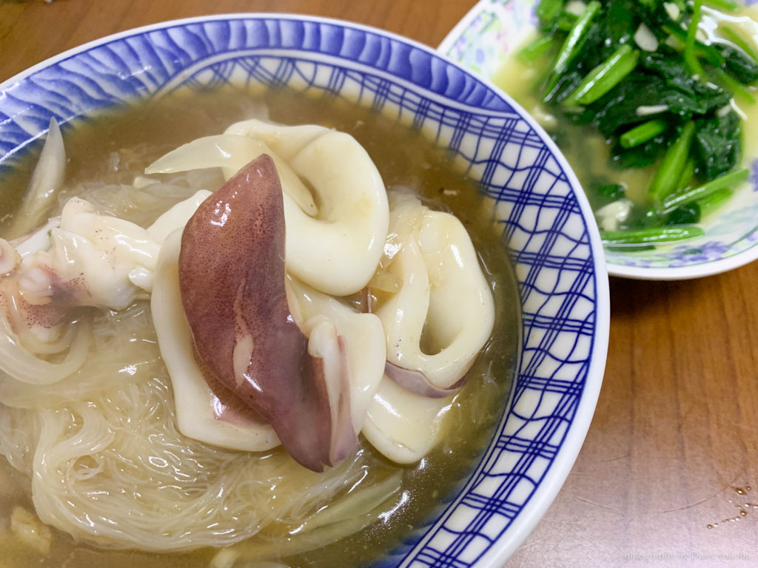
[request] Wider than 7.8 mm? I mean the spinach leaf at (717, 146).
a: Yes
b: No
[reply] a
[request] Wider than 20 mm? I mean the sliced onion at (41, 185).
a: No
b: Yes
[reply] a
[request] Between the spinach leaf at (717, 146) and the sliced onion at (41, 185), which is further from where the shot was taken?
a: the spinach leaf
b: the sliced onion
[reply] a
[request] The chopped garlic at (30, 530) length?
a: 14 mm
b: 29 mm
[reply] a
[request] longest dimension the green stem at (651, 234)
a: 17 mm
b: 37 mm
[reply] b
